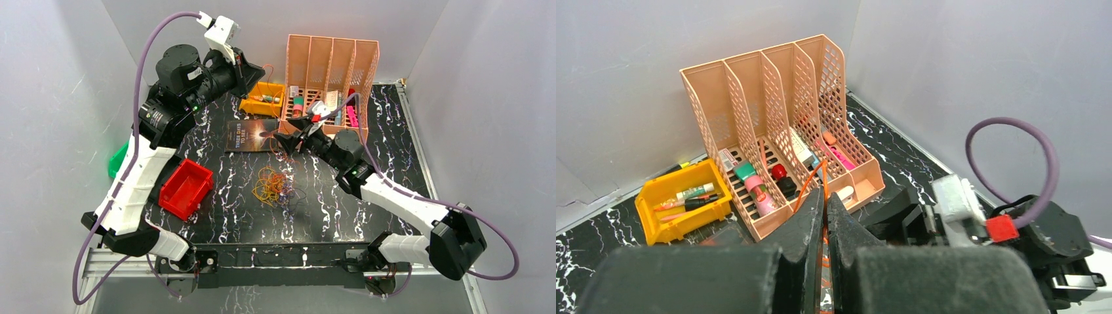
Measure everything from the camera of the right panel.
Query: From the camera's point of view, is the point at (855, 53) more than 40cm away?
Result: Yes.
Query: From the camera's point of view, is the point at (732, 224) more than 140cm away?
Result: No.
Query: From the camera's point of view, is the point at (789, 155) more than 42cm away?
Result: Yes.
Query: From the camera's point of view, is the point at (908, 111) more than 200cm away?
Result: No.
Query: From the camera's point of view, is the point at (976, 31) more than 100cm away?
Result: No.
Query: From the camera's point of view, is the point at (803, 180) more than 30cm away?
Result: Yes.
